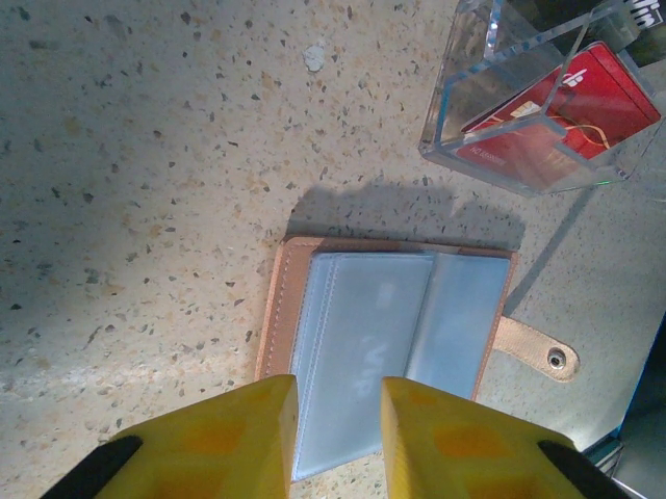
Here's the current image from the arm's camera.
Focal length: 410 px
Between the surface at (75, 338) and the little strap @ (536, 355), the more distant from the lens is the little strap @ (536, 355).
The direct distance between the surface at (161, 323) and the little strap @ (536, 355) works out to 20.7 centimeters.
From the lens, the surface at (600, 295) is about 36.7 centimeters away.
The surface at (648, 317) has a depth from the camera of 50.5 centimeters.
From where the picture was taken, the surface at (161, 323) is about 12.0 centimeters away.
